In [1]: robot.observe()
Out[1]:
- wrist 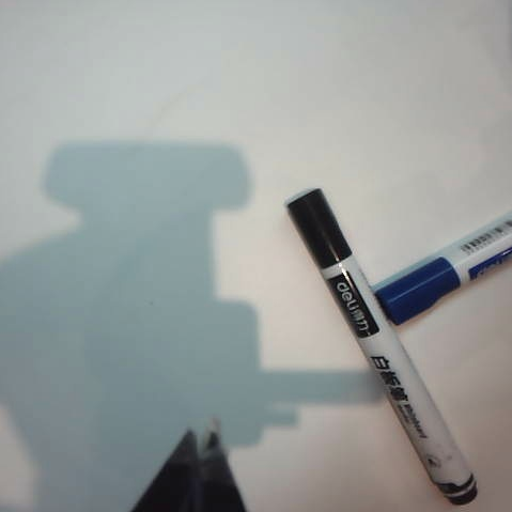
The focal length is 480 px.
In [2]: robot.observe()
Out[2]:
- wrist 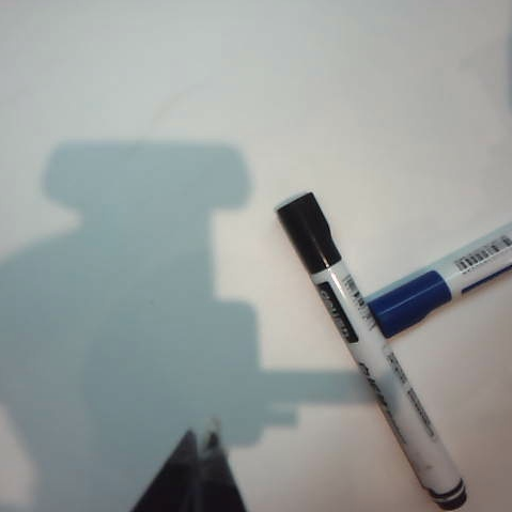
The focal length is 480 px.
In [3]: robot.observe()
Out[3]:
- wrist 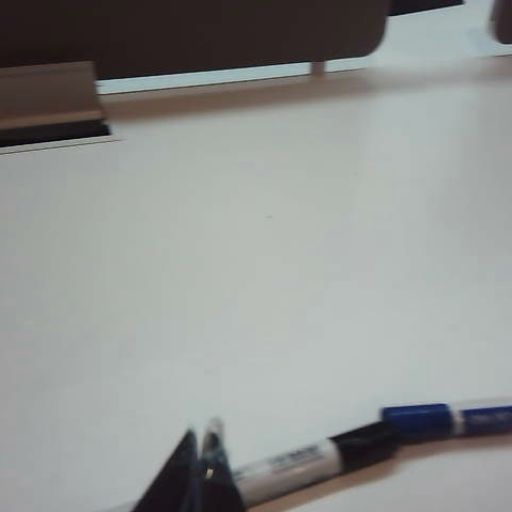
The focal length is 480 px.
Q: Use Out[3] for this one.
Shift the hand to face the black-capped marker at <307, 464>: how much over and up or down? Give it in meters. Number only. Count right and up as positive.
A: +0.034, -0.101
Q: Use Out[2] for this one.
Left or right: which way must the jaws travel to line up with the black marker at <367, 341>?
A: right
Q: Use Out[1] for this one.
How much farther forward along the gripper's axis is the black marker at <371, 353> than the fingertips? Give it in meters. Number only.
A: 0.090
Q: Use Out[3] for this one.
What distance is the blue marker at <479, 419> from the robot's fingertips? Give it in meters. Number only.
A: 0.181
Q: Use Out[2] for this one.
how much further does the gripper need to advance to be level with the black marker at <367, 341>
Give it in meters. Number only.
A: 0.091
